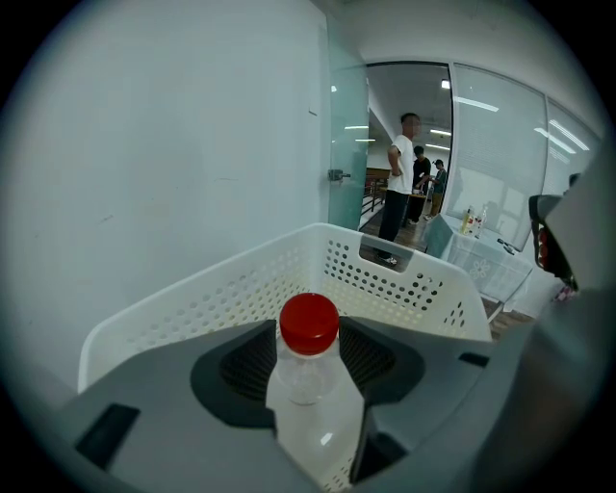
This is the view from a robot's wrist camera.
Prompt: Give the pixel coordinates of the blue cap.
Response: I'd need a view that shows the blue cap, and this one doesn't.

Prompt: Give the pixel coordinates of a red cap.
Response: (308, 323)

